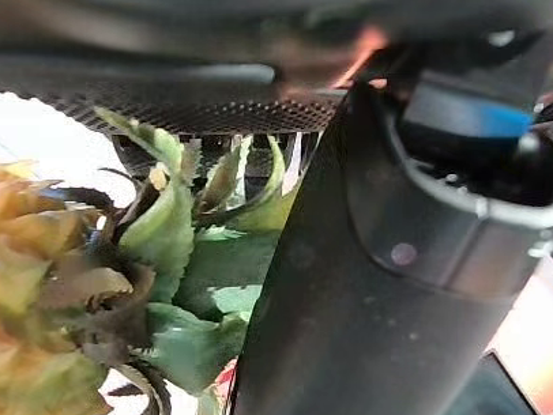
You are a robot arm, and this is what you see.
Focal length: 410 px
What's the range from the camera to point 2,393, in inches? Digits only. 3.2
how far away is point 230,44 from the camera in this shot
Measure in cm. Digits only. 5.1
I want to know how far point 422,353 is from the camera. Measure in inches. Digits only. 2.5
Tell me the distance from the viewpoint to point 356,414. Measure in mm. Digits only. 70
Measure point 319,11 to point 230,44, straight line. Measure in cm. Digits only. 1.0
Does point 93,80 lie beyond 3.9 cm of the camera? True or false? True
